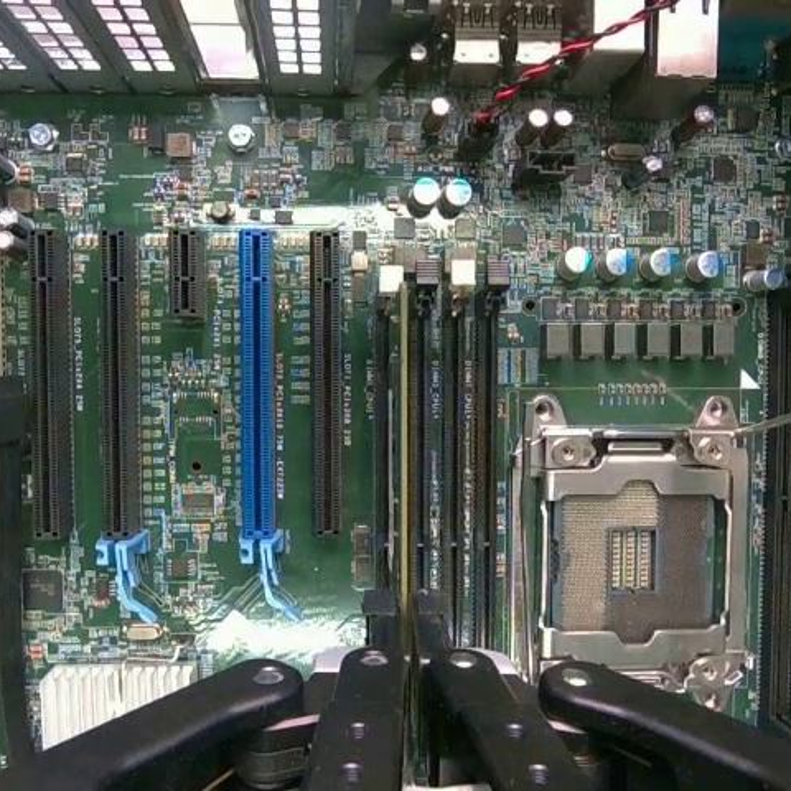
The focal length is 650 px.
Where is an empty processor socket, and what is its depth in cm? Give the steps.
Location: (631, 552)
Endpoints: (526, 550), (747, 550)
Size in the image = 747 - 526 = 221 px
Actual size ~ 7.2 cm
Distance from the camera = focal length * actual size / size in the image = 650 * 7.2 / 221 = 21.2 cm
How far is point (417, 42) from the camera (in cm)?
18.8
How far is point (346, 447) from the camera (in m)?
0.200
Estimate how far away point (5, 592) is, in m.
0.194
